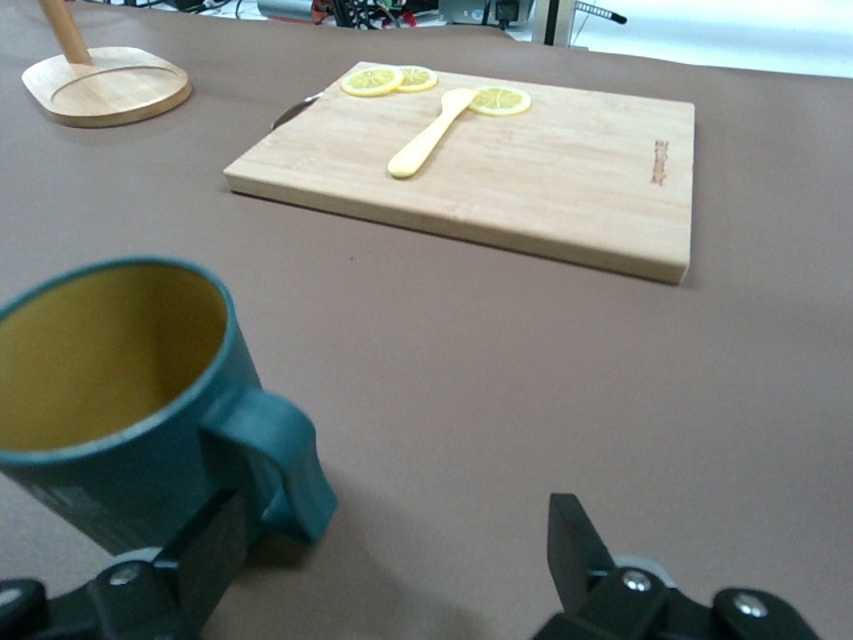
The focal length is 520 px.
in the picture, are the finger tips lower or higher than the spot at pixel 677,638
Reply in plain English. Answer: In the picture, the finger tips appear higher than the spot at pixel 677,638.
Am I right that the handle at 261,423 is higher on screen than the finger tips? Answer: Yes.
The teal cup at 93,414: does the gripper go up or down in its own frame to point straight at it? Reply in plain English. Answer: For pointing at the teal cup at 93,414, the required vertical shift in the gripper's own frame is up.
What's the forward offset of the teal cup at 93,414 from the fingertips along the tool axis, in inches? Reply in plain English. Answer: In the gripper's forward direction, the gap from the tips to the teal cup at 93,414 measures 1.5 in.
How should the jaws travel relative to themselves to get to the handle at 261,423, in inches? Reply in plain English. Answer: In the tool frame, the handle at 261,423 is offset from the fingertips by 1.5 in to the left, 1.4 in up and 0.5 in back.
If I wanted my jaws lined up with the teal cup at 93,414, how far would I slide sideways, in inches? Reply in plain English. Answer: Laterally, the teal cup at 93,414 lies away from the gripper tips by 4.8 in to the left.
